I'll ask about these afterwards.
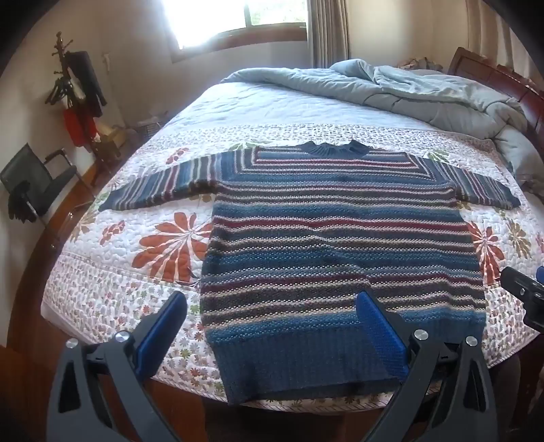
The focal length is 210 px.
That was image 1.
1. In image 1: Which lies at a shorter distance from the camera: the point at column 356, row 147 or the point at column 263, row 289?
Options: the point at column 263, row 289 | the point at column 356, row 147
the point at column 263, row 289
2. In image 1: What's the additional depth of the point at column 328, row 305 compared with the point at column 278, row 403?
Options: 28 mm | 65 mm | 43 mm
65 mm
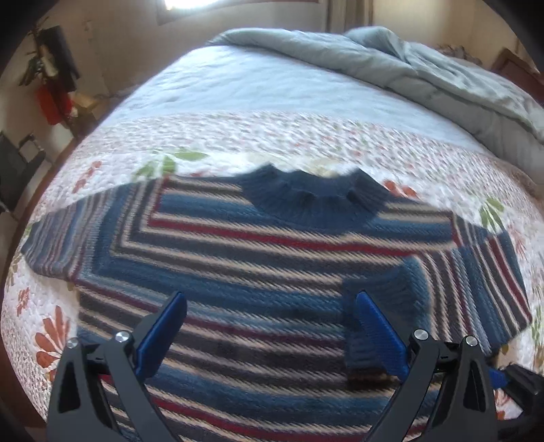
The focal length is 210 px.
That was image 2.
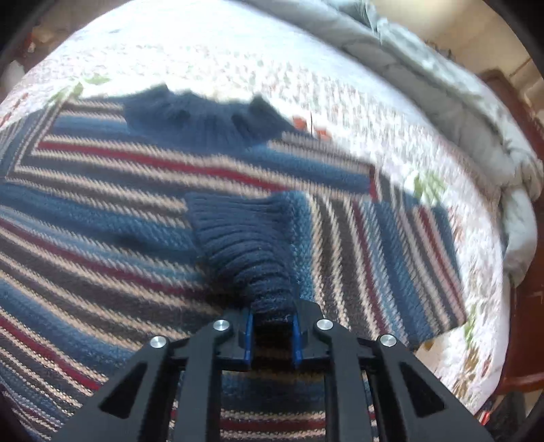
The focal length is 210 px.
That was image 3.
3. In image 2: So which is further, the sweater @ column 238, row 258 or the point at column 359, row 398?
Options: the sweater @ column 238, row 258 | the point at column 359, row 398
the sweater @ column 238, row 258
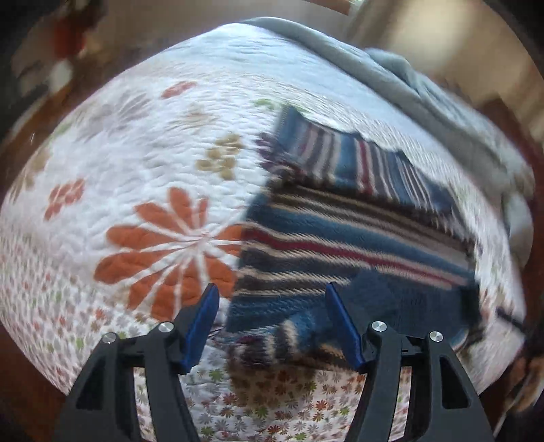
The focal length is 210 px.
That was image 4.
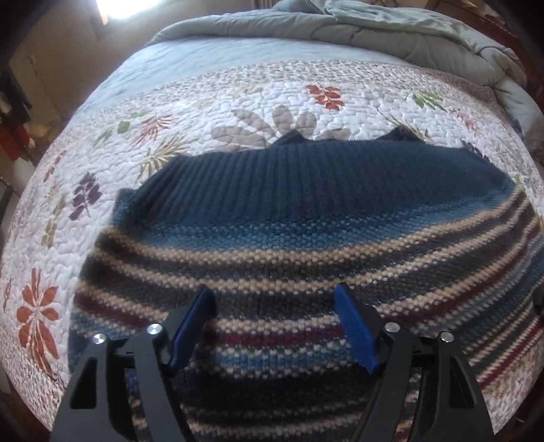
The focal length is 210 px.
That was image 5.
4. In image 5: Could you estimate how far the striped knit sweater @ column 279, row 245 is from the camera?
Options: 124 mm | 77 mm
124 mm
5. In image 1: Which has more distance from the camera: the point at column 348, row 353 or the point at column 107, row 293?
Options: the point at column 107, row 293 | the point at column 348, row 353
the point at column 107, row 293
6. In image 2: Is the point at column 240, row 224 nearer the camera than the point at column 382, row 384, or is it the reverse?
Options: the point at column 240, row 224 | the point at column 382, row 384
the point at column 382, row 384
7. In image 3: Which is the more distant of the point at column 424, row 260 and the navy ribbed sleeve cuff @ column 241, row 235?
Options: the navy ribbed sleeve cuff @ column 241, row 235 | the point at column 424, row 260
the point at column 424, row 260
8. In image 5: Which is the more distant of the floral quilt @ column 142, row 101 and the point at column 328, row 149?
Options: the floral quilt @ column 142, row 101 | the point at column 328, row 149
the floral quilt @ column 142, row 101
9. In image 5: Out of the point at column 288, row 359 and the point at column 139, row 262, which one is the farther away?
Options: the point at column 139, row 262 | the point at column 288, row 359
the point at column 139, row 262
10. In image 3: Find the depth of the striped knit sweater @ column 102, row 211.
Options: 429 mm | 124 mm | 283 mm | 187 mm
124 mm
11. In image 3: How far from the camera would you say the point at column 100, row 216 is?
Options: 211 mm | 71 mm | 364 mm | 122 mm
122 mm
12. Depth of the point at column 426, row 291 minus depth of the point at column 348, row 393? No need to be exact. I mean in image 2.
21 mm.
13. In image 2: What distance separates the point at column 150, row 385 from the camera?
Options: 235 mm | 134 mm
134 mm
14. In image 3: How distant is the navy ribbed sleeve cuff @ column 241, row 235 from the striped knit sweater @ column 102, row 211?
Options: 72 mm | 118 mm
118 mm
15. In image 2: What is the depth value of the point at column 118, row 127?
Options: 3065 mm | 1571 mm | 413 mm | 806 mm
413 mm
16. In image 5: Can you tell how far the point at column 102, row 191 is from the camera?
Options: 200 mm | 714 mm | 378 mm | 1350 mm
200 mm
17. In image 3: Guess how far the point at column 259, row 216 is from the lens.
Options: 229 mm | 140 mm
140 mm
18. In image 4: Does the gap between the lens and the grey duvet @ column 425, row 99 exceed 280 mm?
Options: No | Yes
Yes
